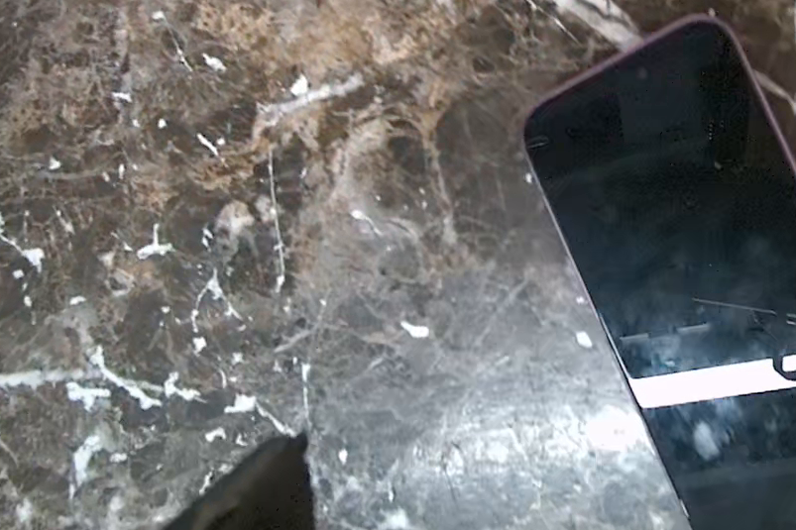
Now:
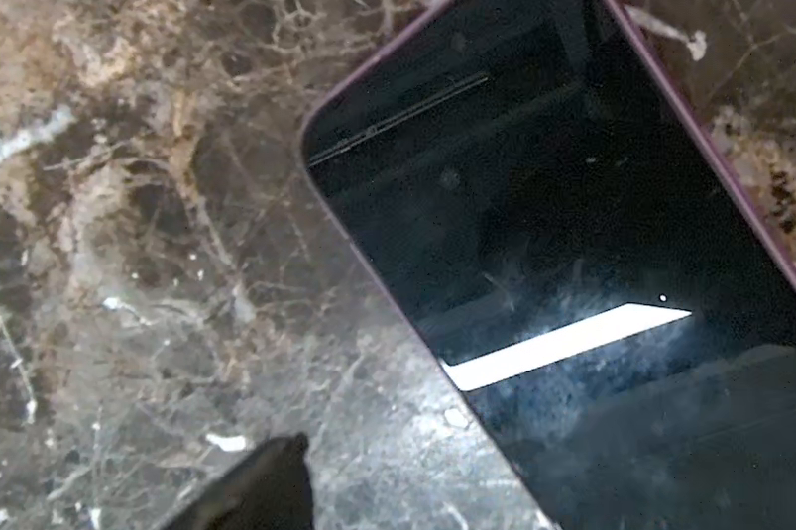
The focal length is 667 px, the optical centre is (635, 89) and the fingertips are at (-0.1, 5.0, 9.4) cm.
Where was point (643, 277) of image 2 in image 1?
[739, 255]
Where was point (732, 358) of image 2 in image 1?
[793, 326]
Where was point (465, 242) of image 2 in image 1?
[621, 208]
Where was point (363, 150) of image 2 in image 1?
[564, 134]
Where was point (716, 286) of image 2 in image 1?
[790, 270]
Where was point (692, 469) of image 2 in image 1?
[753, 401]
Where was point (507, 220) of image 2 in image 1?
[652, 198]
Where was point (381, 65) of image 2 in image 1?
[586, 81]
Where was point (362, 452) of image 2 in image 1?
[511, 353]
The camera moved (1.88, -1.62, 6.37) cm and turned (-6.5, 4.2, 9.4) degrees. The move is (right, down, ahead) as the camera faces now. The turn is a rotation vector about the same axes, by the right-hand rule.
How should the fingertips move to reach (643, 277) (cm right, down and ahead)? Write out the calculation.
Same point in image 1: (739, 255)
Lens distortion: small
Without the rotation = (739, 255) rotated by (6.5, -4.2, -9.4) degrees = (707, 161)
Parallax in y = 161 - 277 = -116 px
Pixels from centre = 161 - 89 = 72 px
Depth = (focal length * move down - pixels from centre * move ahead) / parallax = (667 * (-1.62) - 72 * 6.37) / (-116) = (-1080.54 - 458.64) / (-116) = -1539.18 / (-116) = 13.3 cm
Right of the camera ~ 0.2 cm
Down from the camera ~ 3.5 cm
Offset = (right, down, depth) - fingertips = (0.2, 3.5, 13.3) - (-0.1, 5.0, 9.4) = (0.3, -1.5, 3.9) cm
Would closing now pinch that exact spot? no
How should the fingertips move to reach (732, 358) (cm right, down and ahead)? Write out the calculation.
Same point in image 1: (793, 326)
Lens distortion: small
Without the rotation = (793, 326) rotated by (6.5, -4.2, -9.4) degrees = (767, 218)
Parallax in y = 218 - 358 = -140 px
Pixels from centre = 218 - 89 = 129 px
Depth = (focal length * move down - pixels from centre * move ahead) / parallax = (667 * (-1.62) - 129 * 6.37) / (-140) = (-1080.54 - 821.73) / (-140) = -1902.27 / (-140) = 13.6 cm
Right of the camera ~ 2.0 cm
Down from the camera ~ 5.1 cm
Offset = (right, down, depth) - fingertips = (2.0, 5.1, 13.6) - (-0.1, 5.0, 9.4) = (2.1, 0.1, 4.2) cm
Would closing now pinch that exact spot? no
